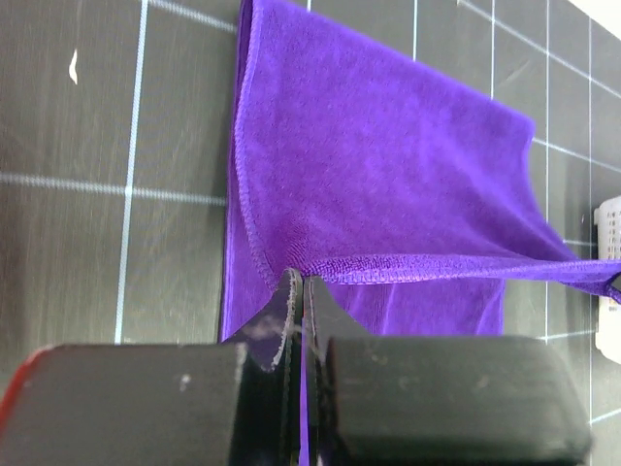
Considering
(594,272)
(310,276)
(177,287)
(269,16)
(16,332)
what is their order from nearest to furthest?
(310,276) < (16,332) < (177,287) < (269,16) < (594,272)

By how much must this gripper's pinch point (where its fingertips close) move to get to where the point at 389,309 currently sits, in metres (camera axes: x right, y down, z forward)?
(0.062, 0.037, 0.135)

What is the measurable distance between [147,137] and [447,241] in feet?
0.717

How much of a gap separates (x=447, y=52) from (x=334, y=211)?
204 mm

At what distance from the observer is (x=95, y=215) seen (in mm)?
193

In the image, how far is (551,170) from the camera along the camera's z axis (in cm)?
43.0

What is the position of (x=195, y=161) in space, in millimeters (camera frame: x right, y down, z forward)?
(-67, -43, 220)

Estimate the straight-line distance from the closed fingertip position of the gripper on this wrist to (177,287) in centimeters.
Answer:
9.6

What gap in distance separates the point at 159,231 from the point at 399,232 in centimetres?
16.0

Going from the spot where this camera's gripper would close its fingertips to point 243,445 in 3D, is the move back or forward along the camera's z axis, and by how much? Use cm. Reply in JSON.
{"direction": "back", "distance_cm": 11.4}

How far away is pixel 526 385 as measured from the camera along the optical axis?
3.2cm

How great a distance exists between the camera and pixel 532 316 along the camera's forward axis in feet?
1.311

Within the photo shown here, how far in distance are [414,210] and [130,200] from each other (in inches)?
7.65

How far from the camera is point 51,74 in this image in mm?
185

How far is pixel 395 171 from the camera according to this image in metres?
0.287

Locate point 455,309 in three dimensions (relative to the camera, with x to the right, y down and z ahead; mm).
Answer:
(122, 63, 321)

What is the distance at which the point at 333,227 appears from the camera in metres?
0.248

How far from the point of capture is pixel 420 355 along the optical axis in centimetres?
3.3

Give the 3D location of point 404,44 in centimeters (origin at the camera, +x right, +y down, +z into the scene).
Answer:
(7.7, -15.8, 31.3)

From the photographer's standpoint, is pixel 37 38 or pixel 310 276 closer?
pixel 310 276

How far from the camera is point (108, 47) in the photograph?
198 millimetres

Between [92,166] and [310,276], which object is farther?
[92,166]

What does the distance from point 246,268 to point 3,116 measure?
0.457 feet

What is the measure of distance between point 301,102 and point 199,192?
0.298 ft

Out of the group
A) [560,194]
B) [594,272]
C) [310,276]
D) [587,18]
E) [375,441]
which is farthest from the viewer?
[587,18]

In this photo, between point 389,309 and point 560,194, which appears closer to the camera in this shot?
point 389,309

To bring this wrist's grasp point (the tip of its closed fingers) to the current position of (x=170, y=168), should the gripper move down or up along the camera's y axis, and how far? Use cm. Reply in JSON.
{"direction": "up", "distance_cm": 5.6}
